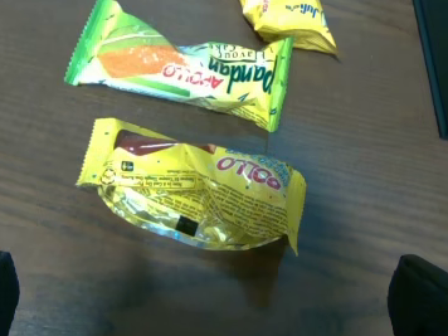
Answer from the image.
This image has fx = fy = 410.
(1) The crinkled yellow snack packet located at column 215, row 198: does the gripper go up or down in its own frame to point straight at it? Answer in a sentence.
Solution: In the gripper's own frame, pointing straight at the crinkled yellow snack packet located at column 215, row 198 requires the gripper to move down.
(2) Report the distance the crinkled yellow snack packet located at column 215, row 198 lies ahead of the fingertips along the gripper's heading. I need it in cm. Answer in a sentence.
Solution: In the gripper's forward direction, the gap from the tips to the crinkled yellow snack packet located at column 215, row 198 measures 8.1cm.
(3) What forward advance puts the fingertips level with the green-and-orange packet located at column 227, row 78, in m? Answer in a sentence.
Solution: Along where the gripper points, the separation between its tips and the green-and-orange packet located at column 227, row 78 is 0.143m.
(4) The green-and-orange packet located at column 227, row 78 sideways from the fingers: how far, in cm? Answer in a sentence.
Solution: To be in line with the green-and-orange packet located at column 227, row 78, the fingertips should slide 1.5cm to the right.
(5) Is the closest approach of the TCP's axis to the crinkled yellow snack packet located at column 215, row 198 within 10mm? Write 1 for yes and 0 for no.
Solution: 0
